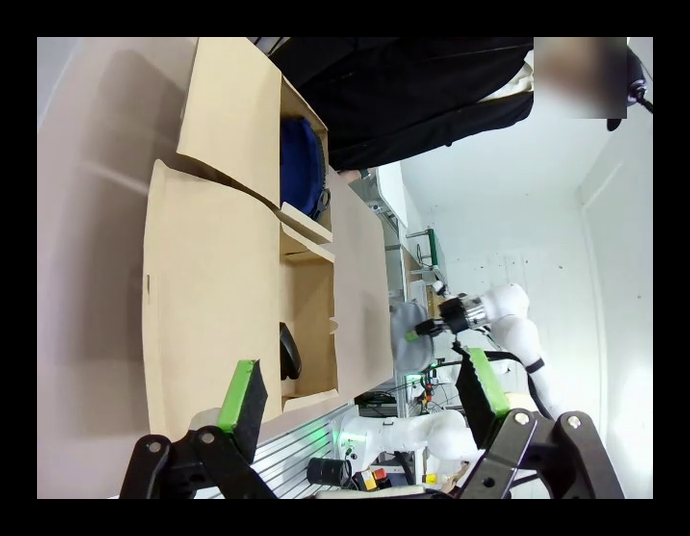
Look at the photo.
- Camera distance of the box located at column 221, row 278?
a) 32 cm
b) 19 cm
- a) 32 cm
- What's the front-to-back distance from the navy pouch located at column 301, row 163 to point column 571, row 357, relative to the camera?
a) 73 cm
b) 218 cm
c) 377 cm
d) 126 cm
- b) 218 cm
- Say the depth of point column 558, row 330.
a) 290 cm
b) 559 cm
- a) 290 cm
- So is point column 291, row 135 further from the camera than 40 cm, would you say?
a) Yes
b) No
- a) Yes
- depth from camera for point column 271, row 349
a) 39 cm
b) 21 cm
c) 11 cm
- a) 39 cm
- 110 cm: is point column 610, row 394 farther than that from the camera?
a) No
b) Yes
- b) Yes
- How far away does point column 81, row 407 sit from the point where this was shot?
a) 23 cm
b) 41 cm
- a) 23 cm
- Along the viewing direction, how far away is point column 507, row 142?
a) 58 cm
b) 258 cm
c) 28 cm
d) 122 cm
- b) 258 cm
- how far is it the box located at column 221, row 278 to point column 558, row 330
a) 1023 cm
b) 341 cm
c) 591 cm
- b) 341 cm
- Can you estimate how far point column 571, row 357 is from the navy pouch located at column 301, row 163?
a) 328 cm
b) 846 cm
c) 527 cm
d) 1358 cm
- a) 328 cm
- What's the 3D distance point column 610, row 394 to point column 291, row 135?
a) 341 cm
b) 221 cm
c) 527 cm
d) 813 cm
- a) 341 cm
